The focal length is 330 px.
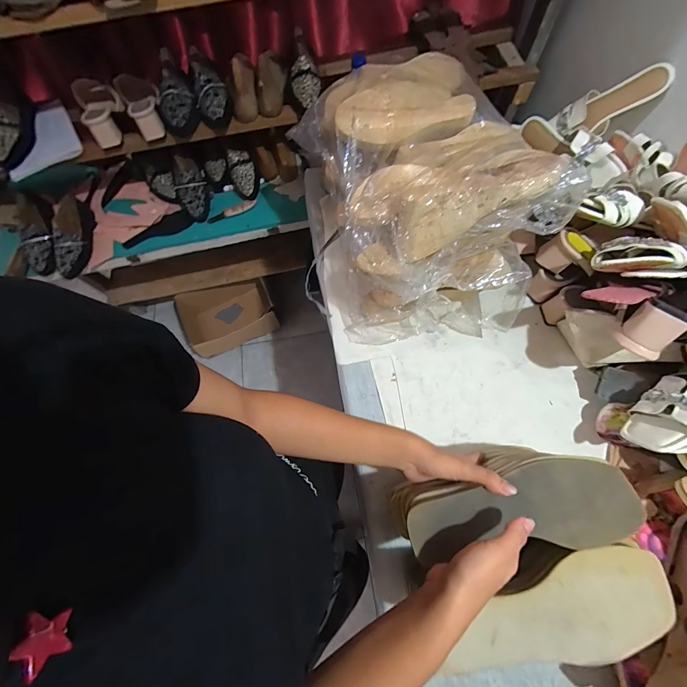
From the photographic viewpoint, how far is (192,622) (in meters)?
0.264

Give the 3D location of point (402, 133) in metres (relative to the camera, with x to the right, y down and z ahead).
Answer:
(0.088, -0.313, 0.478)

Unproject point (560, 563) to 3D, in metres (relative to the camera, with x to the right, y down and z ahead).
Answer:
(0.222, 0.224, 0.336)

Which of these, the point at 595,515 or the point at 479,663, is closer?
the point at 479,663

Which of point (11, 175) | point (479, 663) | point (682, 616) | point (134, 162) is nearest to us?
point (479, 663)

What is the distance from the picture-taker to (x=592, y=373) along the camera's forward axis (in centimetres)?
56.8

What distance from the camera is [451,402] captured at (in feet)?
1.856

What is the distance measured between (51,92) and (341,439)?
4.174 ft

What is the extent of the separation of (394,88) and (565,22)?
0.775 m

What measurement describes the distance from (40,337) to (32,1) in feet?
2.200

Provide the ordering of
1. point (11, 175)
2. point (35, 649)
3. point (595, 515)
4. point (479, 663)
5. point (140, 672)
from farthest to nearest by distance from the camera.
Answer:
point (11, 175) > point (595, 515) > point (479, 663) > point (140, 672) > point (35, 649)

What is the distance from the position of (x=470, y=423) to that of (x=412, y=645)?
0.340 meters

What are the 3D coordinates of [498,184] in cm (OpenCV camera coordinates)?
(18.8, -19.3, 39.0)

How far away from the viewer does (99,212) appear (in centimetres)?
100.0

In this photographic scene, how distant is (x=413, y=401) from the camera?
22.32 inches

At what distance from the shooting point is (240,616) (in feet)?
0.889

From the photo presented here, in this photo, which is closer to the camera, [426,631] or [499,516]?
[426,631]

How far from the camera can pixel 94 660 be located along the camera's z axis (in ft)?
0.775

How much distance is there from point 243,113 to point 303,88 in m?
0.154

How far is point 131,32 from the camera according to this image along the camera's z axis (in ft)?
2.197

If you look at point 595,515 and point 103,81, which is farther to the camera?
point 103,81

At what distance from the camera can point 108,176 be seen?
1056 mm
